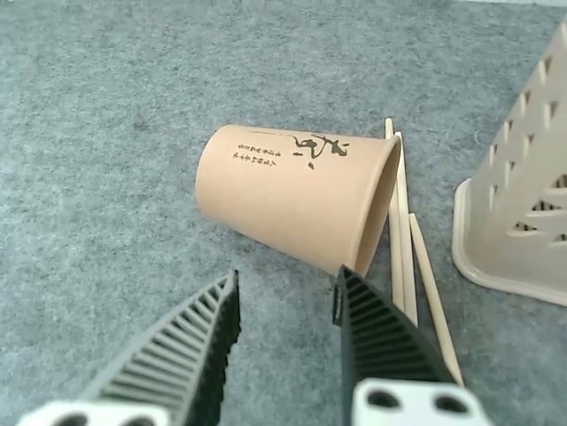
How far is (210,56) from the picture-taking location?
1.005 feet

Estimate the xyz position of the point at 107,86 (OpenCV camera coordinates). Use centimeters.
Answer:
(-12.2, -9.0, 29.2)

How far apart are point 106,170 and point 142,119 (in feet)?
0.15

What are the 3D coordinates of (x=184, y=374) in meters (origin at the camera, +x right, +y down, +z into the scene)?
(-0.020, 0.035, 0.086)

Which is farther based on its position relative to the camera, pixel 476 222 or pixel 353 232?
pixel 476 222

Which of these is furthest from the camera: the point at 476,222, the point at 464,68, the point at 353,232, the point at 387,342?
the point at 464,68

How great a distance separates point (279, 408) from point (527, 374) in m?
0.12

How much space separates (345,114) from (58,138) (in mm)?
190

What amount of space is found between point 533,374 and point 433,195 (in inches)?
4.01

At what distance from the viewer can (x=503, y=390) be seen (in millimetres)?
185

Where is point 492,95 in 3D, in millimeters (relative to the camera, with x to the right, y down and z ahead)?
(145, -78, 271)

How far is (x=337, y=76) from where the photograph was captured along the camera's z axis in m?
0.29

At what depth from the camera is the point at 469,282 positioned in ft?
0.69

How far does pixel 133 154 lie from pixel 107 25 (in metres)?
0.13

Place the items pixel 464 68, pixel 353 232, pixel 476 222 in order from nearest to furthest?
pixel 353 232 < pixel 476 222 < pixel 464 68

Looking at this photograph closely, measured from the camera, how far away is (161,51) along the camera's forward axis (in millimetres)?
309

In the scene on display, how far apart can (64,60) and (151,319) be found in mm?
217

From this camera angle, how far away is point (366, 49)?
0.30 m

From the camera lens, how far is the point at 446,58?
29.3cm

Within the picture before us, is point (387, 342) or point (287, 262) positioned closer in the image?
point (387, 342)

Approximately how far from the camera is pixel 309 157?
159 millimetres

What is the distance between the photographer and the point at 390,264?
0.698 ft
